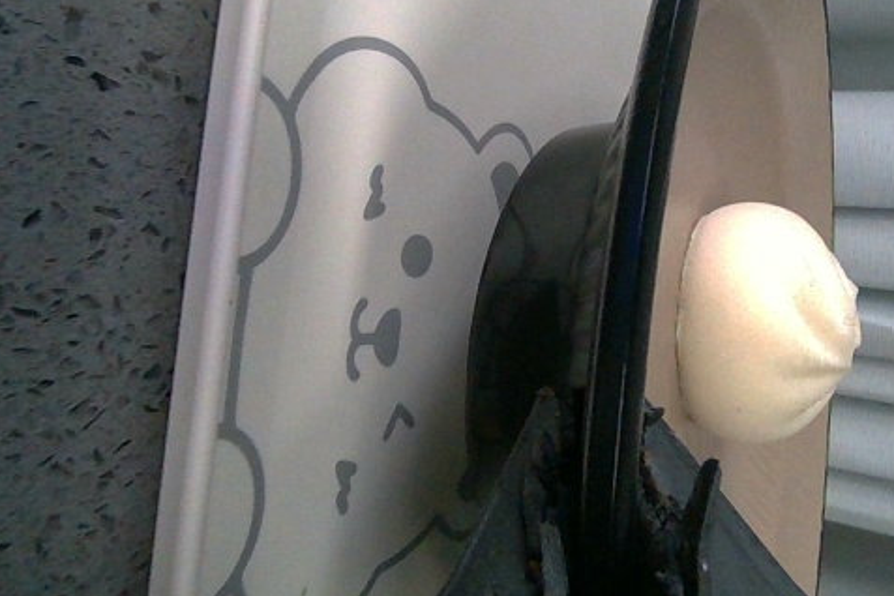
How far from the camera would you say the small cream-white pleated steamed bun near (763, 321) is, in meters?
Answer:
0.162 m
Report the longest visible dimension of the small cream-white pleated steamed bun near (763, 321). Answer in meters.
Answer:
0.056 m
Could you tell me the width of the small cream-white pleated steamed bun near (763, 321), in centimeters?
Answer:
3.9 cm
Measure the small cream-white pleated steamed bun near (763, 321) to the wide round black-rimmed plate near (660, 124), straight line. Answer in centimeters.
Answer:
9.8 cm
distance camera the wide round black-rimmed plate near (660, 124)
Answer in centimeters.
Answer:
7.7 cm
